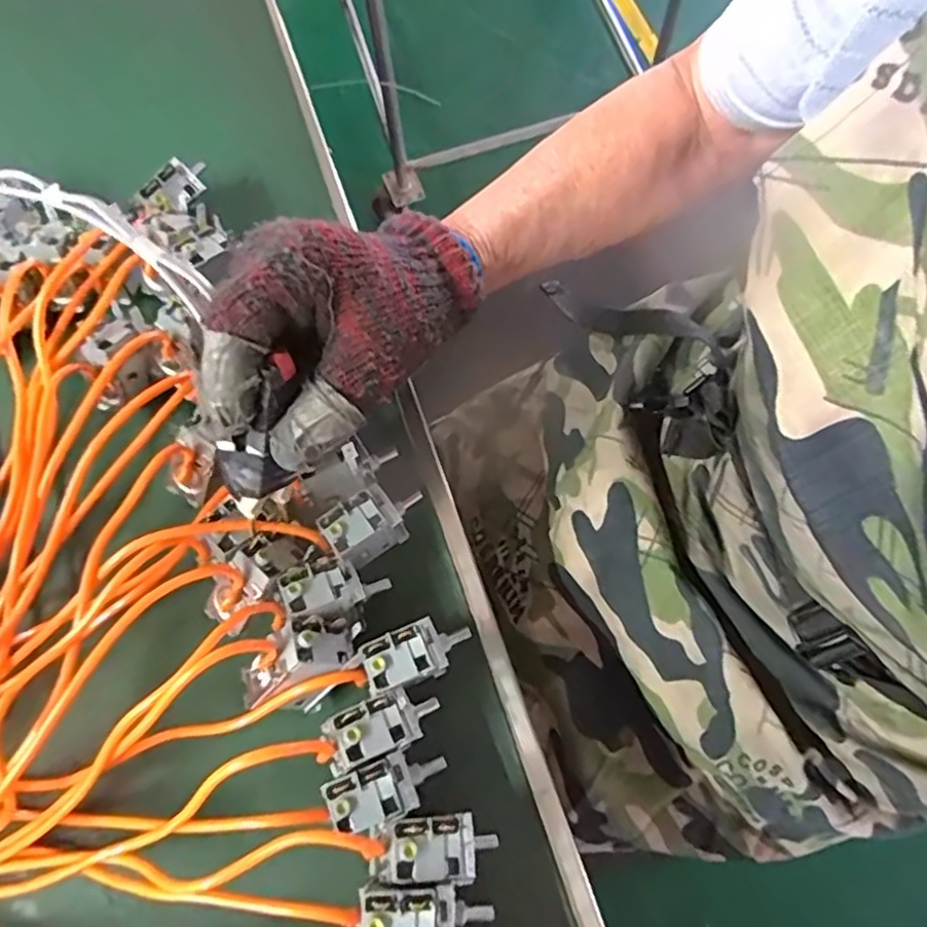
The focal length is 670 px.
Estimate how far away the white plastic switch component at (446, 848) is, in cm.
28.6
